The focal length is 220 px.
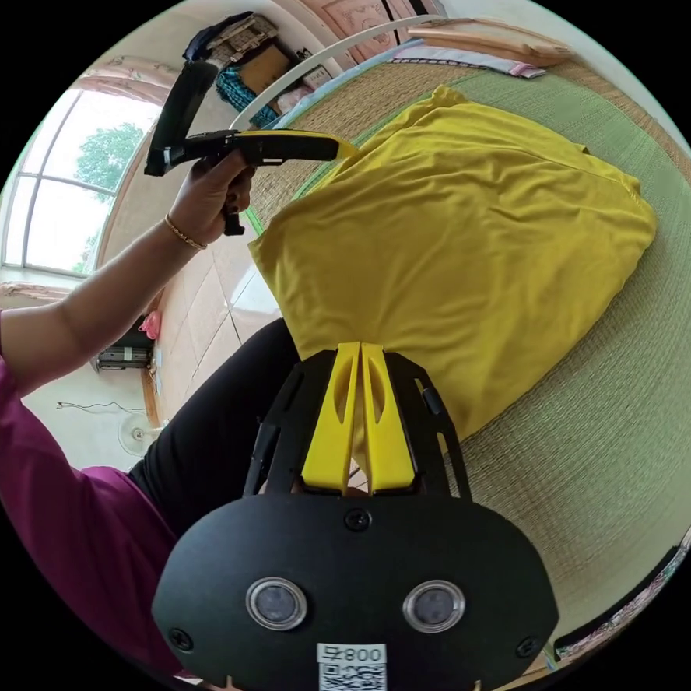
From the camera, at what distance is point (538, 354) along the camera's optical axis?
0.454 ft

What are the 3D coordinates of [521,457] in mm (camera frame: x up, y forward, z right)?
(-105, 146, 165)

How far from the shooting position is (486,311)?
0.166 metres

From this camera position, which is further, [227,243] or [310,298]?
[227,243]

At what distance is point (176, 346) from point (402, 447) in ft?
8.457

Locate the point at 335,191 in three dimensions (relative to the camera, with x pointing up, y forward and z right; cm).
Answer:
(19.3, 23.5, -1.5)

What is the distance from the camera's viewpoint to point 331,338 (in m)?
0.224

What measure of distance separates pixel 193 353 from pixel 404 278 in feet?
6.615

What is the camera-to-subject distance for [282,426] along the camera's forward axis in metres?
0.074

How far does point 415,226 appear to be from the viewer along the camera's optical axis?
19.8 cm

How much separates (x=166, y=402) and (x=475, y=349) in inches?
117.00

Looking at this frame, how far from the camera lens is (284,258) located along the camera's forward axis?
26.3 centimetres

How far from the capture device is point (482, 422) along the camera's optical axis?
6.23 inches

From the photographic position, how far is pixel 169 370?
6.553 ft

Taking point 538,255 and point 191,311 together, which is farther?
point 191,311

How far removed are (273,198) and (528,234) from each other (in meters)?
0.416

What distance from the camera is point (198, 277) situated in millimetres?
1766

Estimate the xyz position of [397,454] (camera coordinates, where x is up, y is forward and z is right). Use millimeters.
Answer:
(-35, 65, 17)

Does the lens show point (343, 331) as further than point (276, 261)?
No

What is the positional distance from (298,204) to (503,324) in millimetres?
276

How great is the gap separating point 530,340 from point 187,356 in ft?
7.466

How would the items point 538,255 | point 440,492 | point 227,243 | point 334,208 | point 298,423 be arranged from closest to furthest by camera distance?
point 440,492 < point 298,423 < point 538,255 < point 334,208 < point 227,243

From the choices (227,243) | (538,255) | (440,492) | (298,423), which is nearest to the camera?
(440,492)
